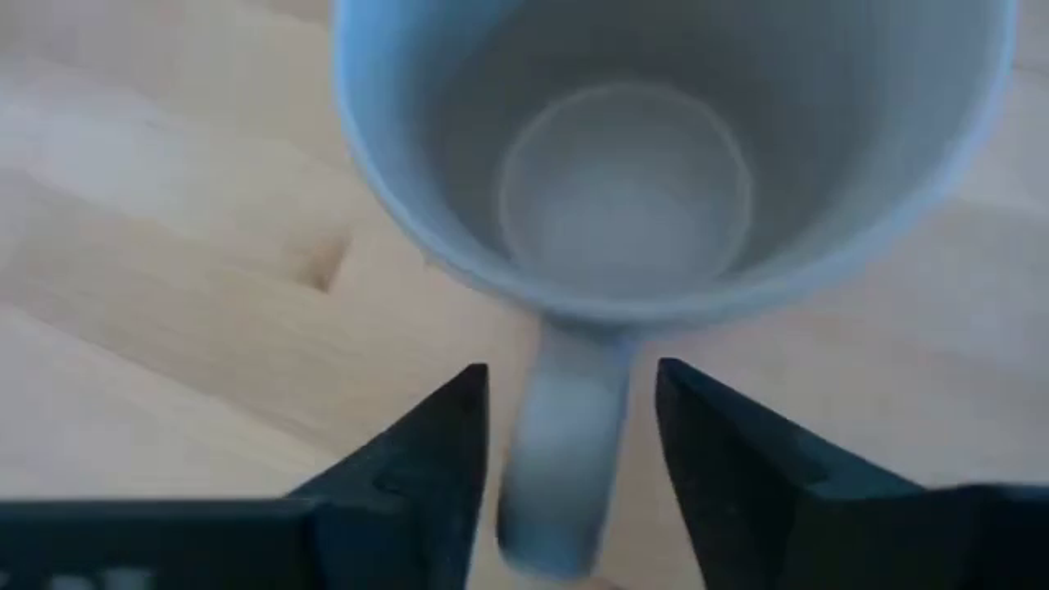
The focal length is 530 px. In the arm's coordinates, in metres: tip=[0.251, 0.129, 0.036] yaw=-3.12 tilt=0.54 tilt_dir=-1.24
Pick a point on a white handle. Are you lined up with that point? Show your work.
White handle: at (559, 476)
Going straight down, the gripper lands at: (576, 388)
Offset right in the picture ≈ 0.000 m
Offset up in the picture ≈ -0.013 m
Picture right, in the arm's axes = (cos(yaw), sin(yaw)) = (cos(-3.12), sin(-3.12)) = (-1.000, -0.022)
Picture up, in the arm's axes = (-sin(yaw), cos(yaw)) = (0.022, -1.000)
Move = offset right × picture right + offset up × picture up = 0.000 × (-1.000, -0.022) + (-0.013) × (0.022, -1.000) = (0.000, 0.013) m
Goal = tip + move = (0.251, 0.129) + (0.000, 0.013) = (0.251, 0.142) m
Length of the move = √(0.000² + 0.013²) = 0.013 m
Lined up (within 0.02 m)? 0.013 < 0.02, so yes
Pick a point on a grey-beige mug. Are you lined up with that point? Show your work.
Grey-beige mug: at (649, 158)
Going straight down, the gripper lands at: (576, 388)
Offset right in the picture ≈ 0.019 m
Offset up in the picture ≈ 0.068 m
Picture right, in the arm's axes = (cos(yaw), sin(yaw)) = (cos(-3.12), sin(-3.12)) = (-1.000, -0.022)
Picture up, in the arm's axes = (-sin(yaw), cos(yaw)) = (0.022, -1.000)
Move = offset right × picture right + offset up × picture up = 0.019 × (-1.000, -0.022) + 0.068 × (0.022, -1.000) = (-0.018, -0.068) m
Goal = tip + move = (0.251, 0.129) + (-0.018, -0.068) = (0.233, 0.061) m
Length of the move = √((-0.018)² + (-0.068)²) = 0.070 m
Lined up (within 0.02 m)? 0.070 ≥ 0.02, so no
